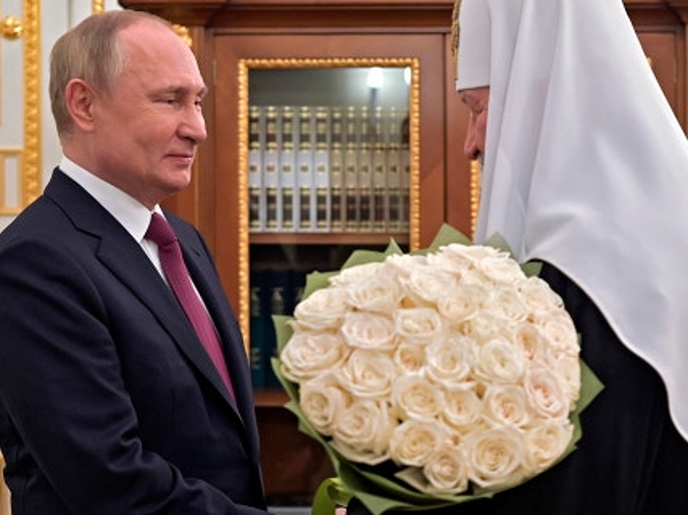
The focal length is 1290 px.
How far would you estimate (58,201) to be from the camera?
190 cm

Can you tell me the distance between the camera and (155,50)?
197 cm

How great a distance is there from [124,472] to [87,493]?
59mm

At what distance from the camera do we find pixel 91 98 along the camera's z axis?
1974 millimetres

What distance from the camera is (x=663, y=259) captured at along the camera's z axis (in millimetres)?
1432

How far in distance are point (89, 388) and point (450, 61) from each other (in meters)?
2.06

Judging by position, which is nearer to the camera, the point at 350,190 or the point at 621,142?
the point at 621,142

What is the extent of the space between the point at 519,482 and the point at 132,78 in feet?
3.25

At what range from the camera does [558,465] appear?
137cm

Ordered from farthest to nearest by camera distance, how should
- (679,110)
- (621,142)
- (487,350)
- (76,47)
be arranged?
(679,110) > (76,47) > (621,142) > (487,350)

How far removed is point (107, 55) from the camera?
1.96 m

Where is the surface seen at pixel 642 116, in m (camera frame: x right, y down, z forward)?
(0.35, -0.17, 1.50)

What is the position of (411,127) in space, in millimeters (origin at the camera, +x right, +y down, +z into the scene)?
(187, -358, 3560)

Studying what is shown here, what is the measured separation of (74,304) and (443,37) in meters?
2.03

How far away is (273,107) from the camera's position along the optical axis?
359 cm

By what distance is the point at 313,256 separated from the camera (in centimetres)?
364

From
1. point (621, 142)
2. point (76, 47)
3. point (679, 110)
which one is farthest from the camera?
point (679, 110)

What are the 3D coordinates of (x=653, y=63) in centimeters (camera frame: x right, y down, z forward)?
(84, -53, 350)

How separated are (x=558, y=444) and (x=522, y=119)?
0.46 metres

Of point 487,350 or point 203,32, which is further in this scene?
point 203,32

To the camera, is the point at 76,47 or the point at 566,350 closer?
the point at 566,350

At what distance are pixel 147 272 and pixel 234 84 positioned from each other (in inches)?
67.7

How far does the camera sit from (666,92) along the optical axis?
11.5 feet
